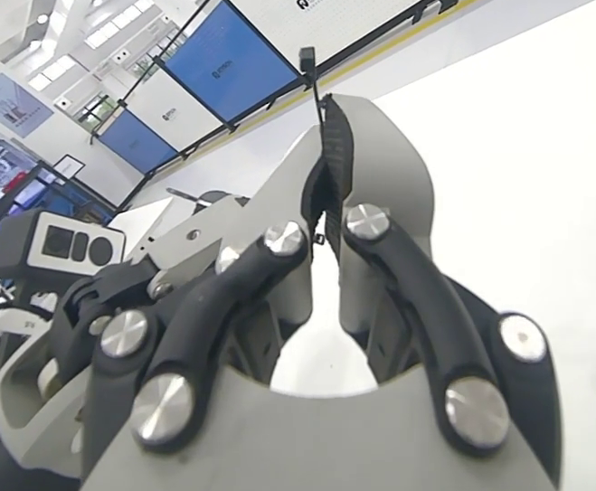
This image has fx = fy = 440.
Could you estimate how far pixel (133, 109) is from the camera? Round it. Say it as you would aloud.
Four hundred twenty-seven centimetres

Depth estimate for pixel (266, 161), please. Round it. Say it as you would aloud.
Two hundred sixty-nine centimetres

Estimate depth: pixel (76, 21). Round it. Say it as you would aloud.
Five hundred ninety-five centimetres

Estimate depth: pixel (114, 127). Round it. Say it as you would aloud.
Four hundred sixty-nine centimetres

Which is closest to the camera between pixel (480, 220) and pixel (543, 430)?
Pixel (543, 430)

